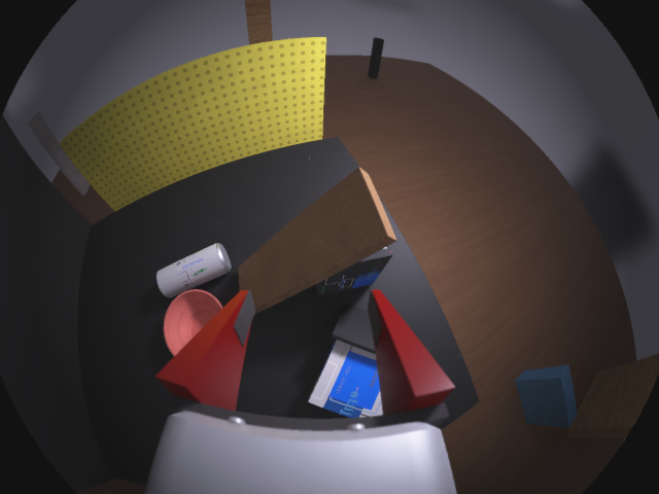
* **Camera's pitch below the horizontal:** 62 degrees
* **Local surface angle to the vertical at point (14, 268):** 0 degrees
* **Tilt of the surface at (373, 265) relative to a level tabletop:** 90 degrees
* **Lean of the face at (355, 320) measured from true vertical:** 47 degrees
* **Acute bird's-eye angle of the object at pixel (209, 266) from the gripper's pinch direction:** 26 degrees
